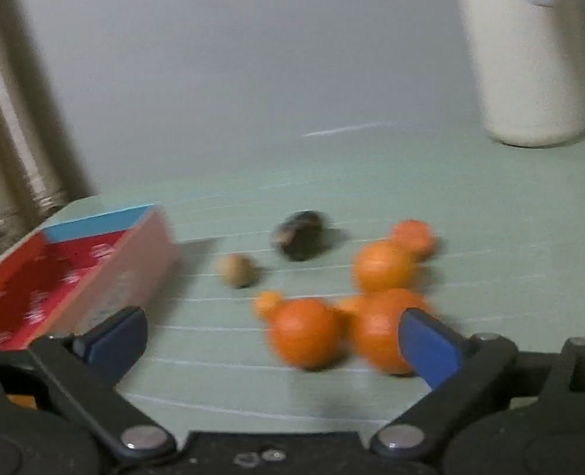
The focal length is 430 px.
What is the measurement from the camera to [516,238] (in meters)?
0.28

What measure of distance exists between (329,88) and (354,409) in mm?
455

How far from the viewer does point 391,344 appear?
0.641 feet

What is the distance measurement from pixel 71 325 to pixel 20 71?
0.72 metres

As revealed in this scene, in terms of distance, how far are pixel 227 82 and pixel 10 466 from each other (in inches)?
24.30

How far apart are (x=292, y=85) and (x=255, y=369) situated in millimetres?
433

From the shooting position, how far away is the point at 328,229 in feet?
1.23

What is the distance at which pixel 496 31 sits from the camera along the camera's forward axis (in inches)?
13.60

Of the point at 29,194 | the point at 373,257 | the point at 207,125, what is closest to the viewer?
the point at 373,257

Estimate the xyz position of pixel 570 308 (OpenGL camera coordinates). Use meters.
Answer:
(0.153, -0.041, -0.204)

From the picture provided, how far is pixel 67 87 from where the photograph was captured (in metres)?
0.71

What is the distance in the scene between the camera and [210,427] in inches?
8.40

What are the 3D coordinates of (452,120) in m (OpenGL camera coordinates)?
(0.207, 0.147, -0.522)

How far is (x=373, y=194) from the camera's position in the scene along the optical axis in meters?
0.41

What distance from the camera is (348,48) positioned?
1.711 feet

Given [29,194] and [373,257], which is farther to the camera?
[29,194]

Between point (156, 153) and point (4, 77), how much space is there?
355mm

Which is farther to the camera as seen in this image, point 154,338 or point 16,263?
point 16,263

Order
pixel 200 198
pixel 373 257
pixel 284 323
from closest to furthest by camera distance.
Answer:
pixel 284 323 → pixel 373 257 → pixel 200 198

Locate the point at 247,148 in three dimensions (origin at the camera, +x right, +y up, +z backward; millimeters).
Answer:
(-67, 133, -646)

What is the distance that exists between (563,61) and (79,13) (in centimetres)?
72.4

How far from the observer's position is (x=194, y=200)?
54.8 cm

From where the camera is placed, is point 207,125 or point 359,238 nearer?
point 359,238
